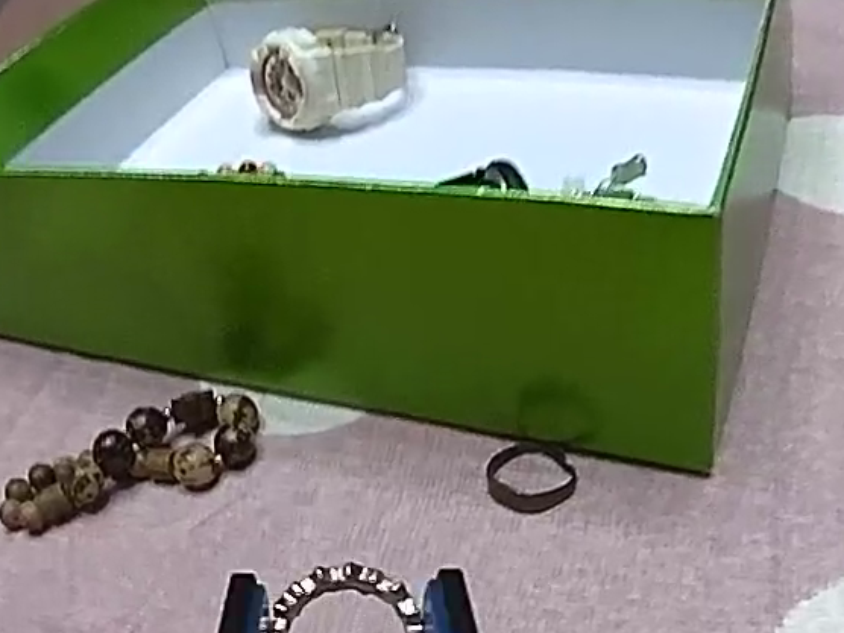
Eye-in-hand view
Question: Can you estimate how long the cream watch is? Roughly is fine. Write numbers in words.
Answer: six centimetres

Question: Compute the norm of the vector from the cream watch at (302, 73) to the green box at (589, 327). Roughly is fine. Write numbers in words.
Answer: twenty centimetres

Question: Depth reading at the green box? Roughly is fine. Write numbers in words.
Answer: twenty centimetres

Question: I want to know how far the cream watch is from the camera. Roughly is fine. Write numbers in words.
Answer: thirty-six centimetres

